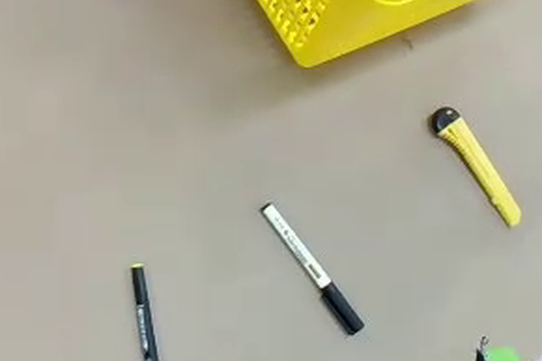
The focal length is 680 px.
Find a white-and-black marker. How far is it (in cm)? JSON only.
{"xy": [331, 294], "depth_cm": 57.6}
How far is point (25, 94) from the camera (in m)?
0.567
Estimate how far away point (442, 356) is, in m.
0.596
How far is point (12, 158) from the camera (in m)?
0.545
